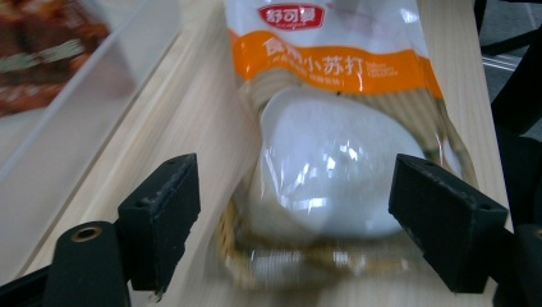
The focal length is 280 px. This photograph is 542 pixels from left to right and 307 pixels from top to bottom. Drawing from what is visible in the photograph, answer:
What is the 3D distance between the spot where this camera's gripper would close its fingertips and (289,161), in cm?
0.6

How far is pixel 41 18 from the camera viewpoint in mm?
127

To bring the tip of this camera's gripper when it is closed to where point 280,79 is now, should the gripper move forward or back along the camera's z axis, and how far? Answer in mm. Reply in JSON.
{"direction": "forward", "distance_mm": 35}

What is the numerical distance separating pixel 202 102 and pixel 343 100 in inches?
3.60

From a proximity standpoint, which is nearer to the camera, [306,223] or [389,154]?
[306,223]

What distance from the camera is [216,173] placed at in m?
0.159

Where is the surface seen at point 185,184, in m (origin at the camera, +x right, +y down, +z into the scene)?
(-0.025, 0.009, 0.082)

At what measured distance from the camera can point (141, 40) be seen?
16.1cm

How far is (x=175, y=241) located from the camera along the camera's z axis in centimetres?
7.5

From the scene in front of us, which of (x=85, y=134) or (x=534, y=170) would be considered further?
(x=534, y=170)

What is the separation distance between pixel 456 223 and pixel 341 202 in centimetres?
4.9

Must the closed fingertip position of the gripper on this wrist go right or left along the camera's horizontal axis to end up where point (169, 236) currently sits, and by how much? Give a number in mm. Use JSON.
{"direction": "left", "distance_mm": 37}

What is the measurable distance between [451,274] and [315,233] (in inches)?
1.96

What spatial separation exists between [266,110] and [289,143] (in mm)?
20

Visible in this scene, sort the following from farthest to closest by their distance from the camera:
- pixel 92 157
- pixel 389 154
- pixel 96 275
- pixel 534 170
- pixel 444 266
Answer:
pixel 534 170
pixel 92 157
pixel 389 154
pixel 444 266
pixel 96 275

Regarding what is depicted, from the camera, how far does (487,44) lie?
117.8 centimetres

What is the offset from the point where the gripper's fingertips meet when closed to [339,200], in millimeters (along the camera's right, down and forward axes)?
(18, 13, 2)

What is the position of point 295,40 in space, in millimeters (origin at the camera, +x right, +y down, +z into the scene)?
(16, -71, 173)

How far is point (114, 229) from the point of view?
6.3 centimetres

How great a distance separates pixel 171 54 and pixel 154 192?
6.55 inches

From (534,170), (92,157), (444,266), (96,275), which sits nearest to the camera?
(96,275)

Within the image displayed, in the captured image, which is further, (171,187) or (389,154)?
(389,154)

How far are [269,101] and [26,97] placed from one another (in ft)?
0.451

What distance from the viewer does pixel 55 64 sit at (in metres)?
0.144

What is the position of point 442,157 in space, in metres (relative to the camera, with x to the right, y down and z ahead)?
(0.088, 0.003, 0.140)

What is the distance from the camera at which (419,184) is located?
0.266 feet

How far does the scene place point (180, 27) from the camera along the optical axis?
214 millimetres
